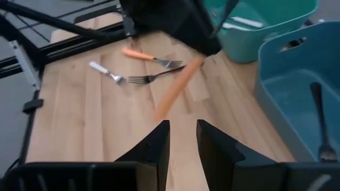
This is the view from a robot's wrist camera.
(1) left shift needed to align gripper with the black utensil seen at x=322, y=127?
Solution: No
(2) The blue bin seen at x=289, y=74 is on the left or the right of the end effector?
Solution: right
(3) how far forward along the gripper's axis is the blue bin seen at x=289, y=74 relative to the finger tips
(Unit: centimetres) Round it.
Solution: 30
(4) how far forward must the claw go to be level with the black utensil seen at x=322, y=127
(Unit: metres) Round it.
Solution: 0.19
